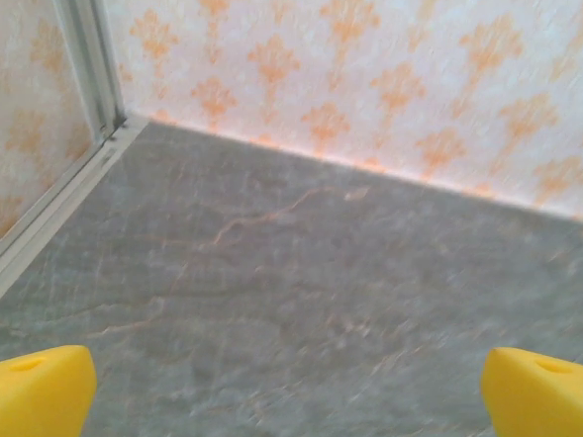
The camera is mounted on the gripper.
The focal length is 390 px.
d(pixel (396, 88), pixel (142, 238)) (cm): 31
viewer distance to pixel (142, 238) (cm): 37
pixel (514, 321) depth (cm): 36
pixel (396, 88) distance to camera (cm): 43
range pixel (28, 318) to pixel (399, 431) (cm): 30
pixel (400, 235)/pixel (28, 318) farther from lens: pixel (400, 235)
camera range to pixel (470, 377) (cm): 32
